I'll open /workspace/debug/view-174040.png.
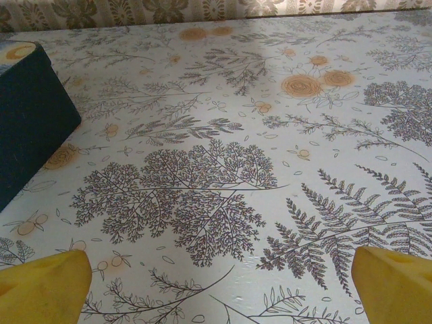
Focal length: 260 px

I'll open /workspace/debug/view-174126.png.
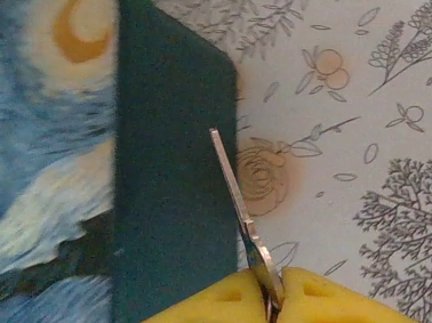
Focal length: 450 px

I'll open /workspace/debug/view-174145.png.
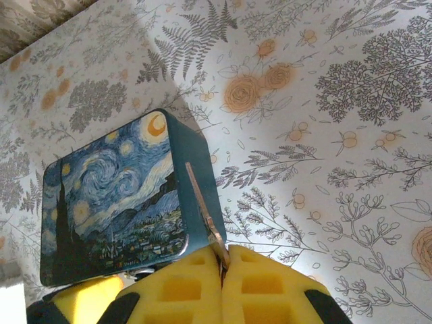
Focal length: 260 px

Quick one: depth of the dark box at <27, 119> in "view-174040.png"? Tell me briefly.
20.3 centimetres.

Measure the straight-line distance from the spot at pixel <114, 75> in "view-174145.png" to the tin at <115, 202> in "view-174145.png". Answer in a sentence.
It's about 24.0 centimetres.

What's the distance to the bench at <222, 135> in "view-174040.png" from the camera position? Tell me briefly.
Close to 23.4 centimetres.

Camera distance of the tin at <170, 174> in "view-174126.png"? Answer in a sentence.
I'd say 12.7 centimetres.

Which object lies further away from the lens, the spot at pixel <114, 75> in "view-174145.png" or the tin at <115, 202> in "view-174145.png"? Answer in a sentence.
The spot at pixel <114, 75> in "view-174145.png" is further.

